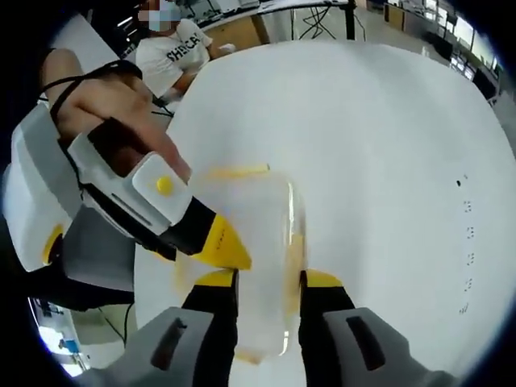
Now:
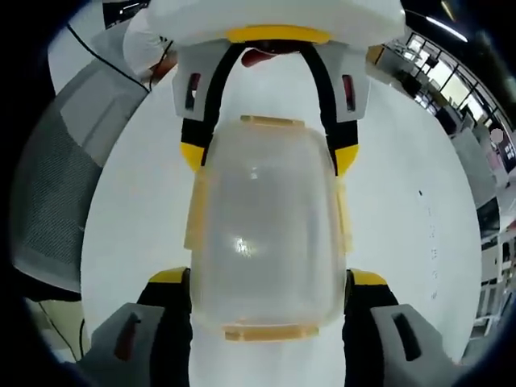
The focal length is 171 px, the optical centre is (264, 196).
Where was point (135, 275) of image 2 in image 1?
[174, 280]
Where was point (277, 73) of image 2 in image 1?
[287, 69]
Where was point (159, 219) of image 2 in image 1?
hidden
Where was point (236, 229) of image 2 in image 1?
hidden
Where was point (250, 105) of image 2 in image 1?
[260, 114]
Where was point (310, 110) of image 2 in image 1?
[323, 105]
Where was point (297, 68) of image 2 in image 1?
[308, 57]
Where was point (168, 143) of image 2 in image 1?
[192, 167]
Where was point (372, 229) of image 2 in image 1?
[392, 240]
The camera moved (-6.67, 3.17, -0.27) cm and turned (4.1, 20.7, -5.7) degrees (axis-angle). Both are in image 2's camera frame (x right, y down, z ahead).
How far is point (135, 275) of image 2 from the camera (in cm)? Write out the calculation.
In image 1: (174, 280)
Lens distortion: too large to triangulate
Depth by eye ≈ 14.4 cm
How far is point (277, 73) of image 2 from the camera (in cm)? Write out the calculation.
In image 1: (287, 69)
Lens distortion: too large to triangulate
Depth by eye ≈ 32.8 cm
